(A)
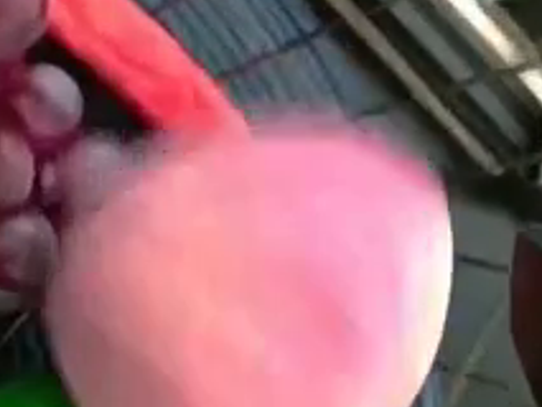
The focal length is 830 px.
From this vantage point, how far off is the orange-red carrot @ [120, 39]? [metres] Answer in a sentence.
The orange-red carrot @ [120, 39] is at a depth of 0.193 m.
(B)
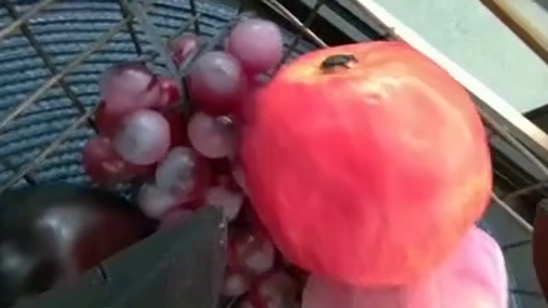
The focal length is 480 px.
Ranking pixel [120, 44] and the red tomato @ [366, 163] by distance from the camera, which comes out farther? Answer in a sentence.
Out of pixel [120, 44] and the red tomato @ [366, 163], the one further from the camera is pixel [120, 44].
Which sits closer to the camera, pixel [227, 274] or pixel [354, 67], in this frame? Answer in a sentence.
Between pixel [227, 274] and pixel [354, 67], the one closer to the camera is pixel [354, 67].
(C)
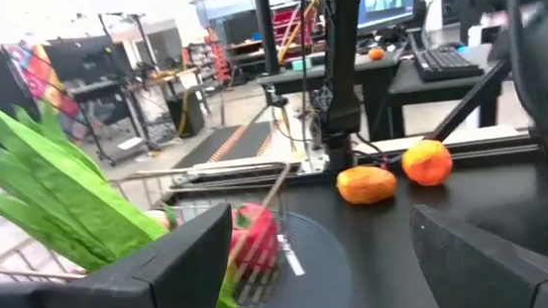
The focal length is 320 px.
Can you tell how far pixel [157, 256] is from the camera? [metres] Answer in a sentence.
As far as I can tell, pixel [157, 256] is 0.069 m from the camera.
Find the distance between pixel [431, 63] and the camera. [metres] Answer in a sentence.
Pixel [431, 63] is at a depth of 0.933 m.
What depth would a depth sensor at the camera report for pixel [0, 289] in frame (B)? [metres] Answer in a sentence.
Measured from the camera, pixel [0, 289] in frame (B) is 0.154 m away.
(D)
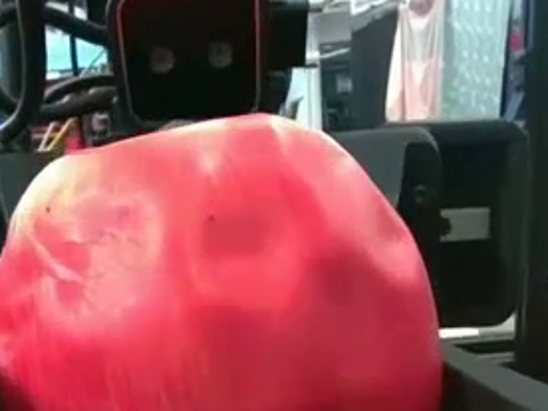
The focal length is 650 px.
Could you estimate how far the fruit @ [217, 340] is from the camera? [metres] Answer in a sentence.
The distance between the lens and the fruit @ [217, 340] is 0.082 m.
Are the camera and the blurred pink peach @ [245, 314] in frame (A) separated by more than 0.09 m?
yes
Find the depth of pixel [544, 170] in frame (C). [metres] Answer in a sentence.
The camera is separated from pixel [544, 170] in frame (C) by 0.469 m.
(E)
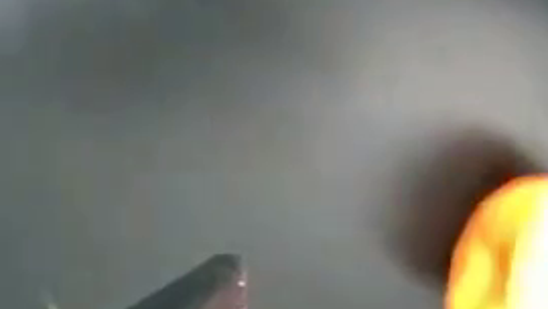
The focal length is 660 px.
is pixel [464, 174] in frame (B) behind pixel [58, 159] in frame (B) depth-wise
no
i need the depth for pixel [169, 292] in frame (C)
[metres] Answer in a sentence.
From where the picture was taken, pixel [169, 292] in frame (C) is about 0.065 m away.
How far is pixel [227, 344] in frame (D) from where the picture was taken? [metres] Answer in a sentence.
The camera's distance to pixel [227, 344] in frame (D) comes out to 0.082 m.
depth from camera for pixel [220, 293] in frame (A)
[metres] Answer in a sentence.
The distance between the lens and pixel [220, 293] in frame (A) is 0.146 m.
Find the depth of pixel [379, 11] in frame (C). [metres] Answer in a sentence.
The range from the camera to pixel [379, 11] in frame (C) is 0.962 m.
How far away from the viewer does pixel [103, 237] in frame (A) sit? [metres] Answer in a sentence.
Seen from the camera, pixel [103, 237] in frame (A) lies at a depth of 0.153 m.
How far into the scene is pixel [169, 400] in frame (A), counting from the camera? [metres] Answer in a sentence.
Along the camera's viewing axis, pixel [169, 400] in frame (A) is 0.147 m out.
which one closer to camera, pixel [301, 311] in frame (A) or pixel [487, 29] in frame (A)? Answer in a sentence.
Comparing pixel [301, 311] in frame (A) with pixel [487, 29] in frame (A), the nearer to the camera is pixel [301, 311] in frame (A).
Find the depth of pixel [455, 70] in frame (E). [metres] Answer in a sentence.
Measured from the camera, pixel [455, 70] in frame (E) is 0.226 m away.
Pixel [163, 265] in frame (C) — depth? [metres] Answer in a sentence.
Pixel [163, 265] in frame (C) lies at roughly 0.065 m from the camera.
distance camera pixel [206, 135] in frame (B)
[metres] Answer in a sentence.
From where the picture was taken, pixel [206, 135] in frame (B) is about 0.165 m away.
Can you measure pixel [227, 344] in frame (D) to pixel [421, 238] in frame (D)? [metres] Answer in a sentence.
Pixel [227, 344] in frame (D) and pixel [421, 238] in frame (D) are 0.106 m apart.
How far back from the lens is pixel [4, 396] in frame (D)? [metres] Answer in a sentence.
As far as I can tell, pixel [4, 396] in frame (D) is 0.087 m from the camera.
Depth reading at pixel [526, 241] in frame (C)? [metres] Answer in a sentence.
The camera is separated from pixel [526, 241] in frame (C) by 0.355 m.
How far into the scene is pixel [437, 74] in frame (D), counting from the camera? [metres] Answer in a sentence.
The distance from the camera to pixel [437, 74] in frame (D) is 3.959 m.
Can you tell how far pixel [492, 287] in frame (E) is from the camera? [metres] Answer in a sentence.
The range from the camera to pixel [492, 287] in frame (E) is 0.203 m.
